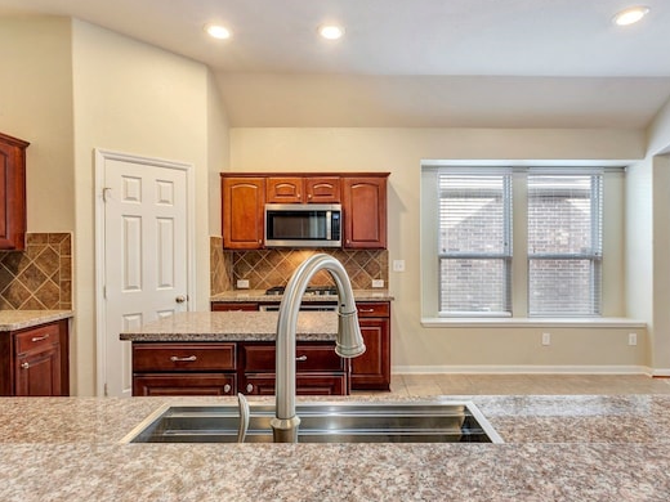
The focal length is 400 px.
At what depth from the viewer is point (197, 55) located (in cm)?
356

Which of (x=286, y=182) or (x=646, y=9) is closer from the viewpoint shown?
(x=646, y=9)

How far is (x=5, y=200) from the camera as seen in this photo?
2935 millimetres

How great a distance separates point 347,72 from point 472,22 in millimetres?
1268

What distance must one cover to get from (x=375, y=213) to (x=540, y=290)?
7.31ft

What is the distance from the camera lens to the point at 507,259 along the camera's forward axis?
15.1 ft

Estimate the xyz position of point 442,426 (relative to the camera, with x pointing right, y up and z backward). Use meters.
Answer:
(0.27, -0.43, -0.99)

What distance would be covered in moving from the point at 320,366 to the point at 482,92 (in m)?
3.25

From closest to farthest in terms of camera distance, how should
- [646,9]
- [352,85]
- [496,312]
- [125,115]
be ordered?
[646,9] < [125,115] < [352,85] < [496,312]

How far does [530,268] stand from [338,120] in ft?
9.06

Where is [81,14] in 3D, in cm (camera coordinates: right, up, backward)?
(-185, 174, -299)

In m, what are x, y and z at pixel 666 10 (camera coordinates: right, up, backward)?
(2.29, 1.66, -2.67)

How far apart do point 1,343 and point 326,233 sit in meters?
2.54

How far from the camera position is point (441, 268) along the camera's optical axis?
4636 mm

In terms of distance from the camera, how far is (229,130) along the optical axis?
4377 mm

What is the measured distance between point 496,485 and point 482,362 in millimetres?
4131

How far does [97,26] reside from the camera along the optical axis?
3133mm

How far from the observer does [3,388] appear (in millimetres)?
2534

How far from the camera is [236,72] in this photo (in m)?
3.87

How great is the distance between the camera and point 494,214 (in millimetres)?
4589

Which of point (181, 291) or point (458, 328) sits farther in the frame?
point (458, 328)

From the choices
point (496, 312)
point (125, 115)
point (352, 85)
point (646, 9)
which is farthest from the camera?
point (496, 312)

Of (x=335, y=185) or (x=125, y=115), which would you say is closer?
(x=125, y=115)
